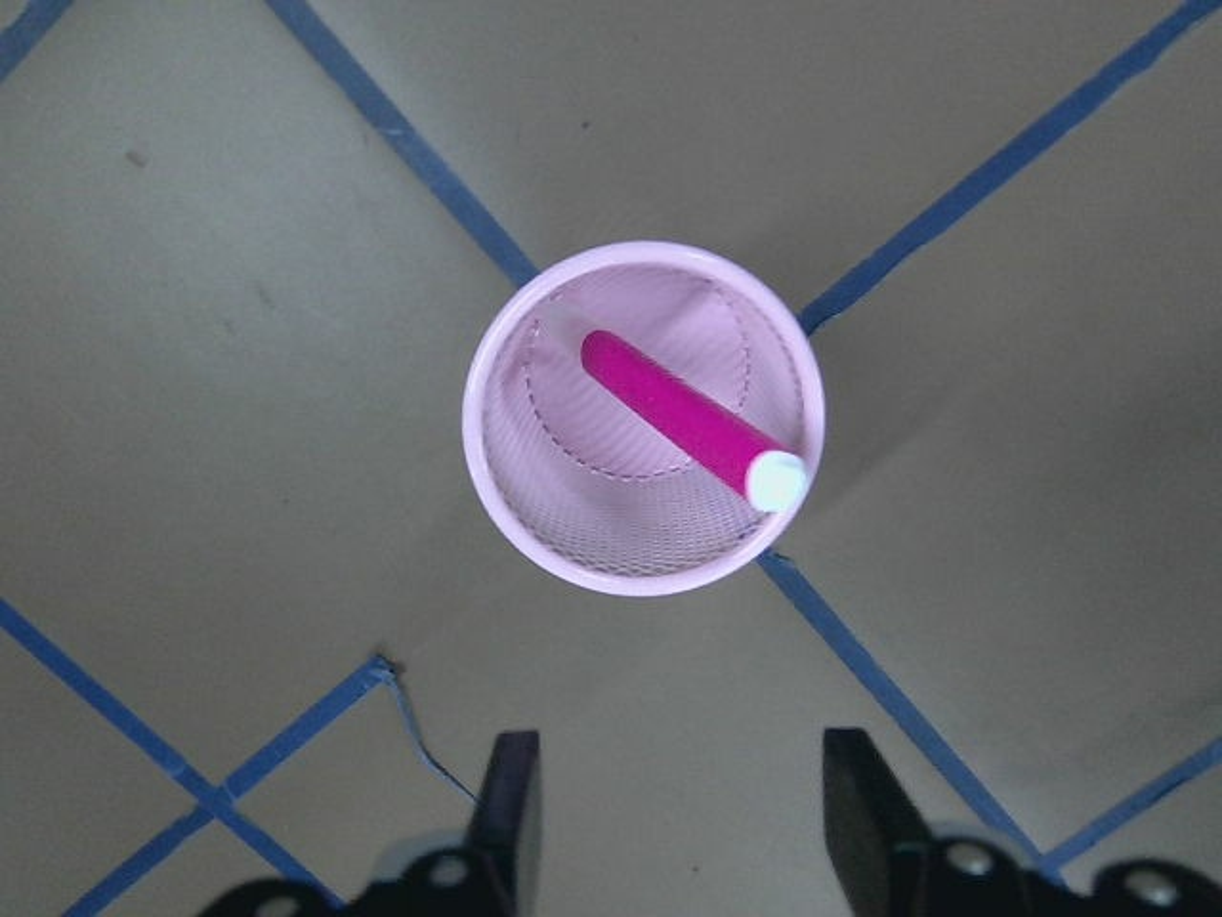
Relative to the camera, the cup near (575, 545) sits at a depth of 25 cm.
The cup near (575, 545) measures 9 cm across.
